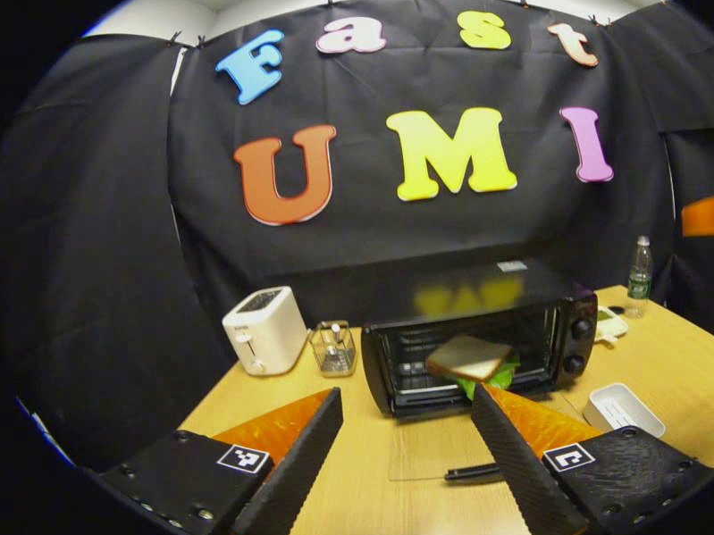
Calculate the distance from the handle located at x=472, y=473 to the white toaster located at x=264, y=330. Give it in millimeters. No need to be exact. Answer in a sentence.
The actual distance between the handle located at x=472, y=473 and the white toaster located at x=264, y=330 is close to 423 millimetres.

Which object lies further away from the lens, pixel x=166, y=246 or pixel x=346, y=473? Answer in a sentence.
Between pixel x=166, y=246 and pixel x=346, y=473, the object deeper in the scene is pixel x=166, y=246.

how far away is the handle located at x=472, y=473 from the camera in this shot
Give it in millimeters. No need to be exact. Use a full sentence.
The camera's distance to the handle located at x=472, y=473 comes out to 218 millimetres.

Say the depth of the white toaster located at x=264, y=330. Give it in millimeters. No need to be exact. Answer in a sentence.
The camera's distance to the white toaster located at x=264, y=330 comes out to 499 millimetres.

